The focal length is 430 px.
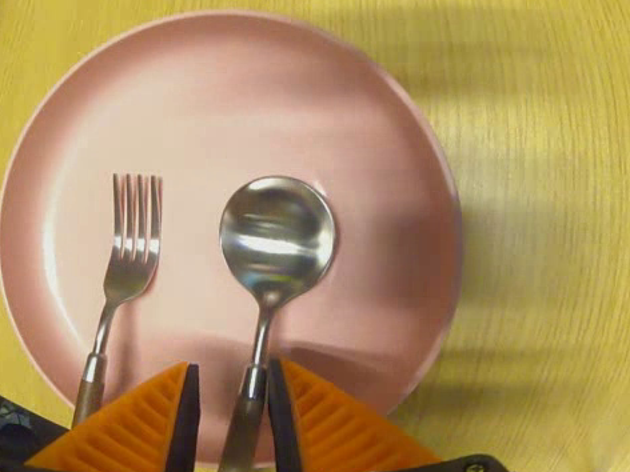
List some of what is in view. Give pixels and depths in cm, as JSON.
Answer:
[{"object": "fork", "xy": [130, 259], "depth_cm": 17.2}, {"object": "spoon", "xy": [274, 240], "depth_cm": 15.7}, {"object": "pink plate", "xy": [359, 100], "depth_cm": 14.6}]

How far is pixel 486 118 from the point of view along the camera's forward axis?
15.0cm

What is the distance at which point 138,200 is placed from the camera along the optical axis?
0.174 meters

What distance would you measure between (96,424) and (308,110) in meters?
0.142

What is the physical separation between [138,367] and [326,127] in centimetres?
14.3

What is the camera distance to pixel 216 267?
16.9 cm

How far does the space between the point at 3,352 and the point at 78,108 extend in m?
0.170

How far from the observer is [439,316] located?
0.444ft

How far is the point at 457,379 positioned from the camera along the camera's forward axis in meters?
0.152

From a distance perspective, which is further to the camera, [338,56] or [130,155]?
[130,155]

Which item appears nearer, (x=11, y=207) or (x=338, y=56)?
(x=338, y=56)

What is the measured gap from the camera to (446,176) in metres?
0.131

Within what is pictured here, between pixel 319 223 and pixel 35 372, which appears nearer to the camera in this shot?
pixel 319 223

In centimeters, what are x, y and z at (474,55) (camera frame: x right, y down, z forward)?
(6.8, -7.9, 15.0)

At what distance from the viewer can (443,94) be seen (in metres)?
0.153

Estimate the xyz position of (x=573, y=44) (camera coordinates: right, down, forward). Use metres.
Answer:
(0.117, -0.086, 0.141)

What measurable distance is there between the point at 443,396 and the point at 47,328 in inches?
7.02

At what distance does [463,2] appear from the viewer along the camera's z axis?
151mm
